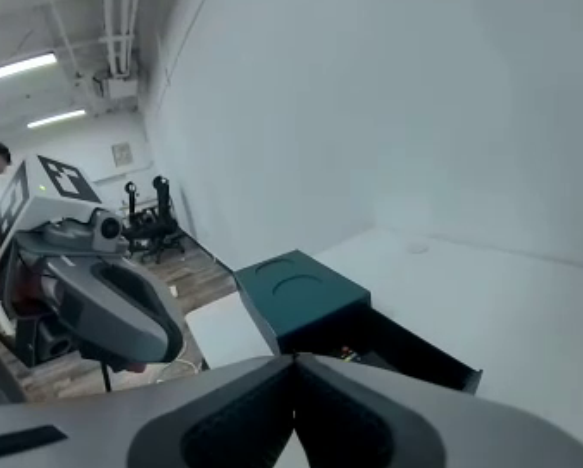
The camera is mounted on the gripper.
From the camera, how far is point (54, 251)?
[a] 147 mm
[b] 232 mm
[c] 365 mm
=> [a] 147 mm
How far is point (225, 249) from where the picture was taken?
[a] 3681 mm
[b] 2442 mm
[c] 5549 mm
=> [b] 2442 mm
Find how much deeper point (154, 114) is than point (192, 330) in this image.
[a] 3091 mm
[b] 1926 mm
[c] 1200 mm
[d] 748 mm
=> [a] 3091 mm
